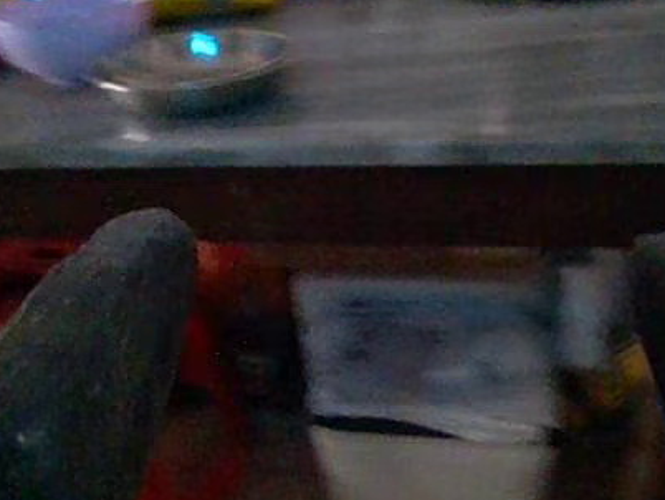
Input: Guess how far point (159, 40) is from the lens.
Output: 55.3 cm
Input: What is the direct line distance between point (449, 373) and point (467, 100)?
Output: 50.6 cm
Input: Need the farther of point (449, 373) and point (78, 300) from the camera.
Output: point (449, 373)
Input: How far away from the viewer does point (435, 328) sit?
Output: 95.5 cm
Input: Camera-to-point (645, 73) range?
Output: 47.0 cm
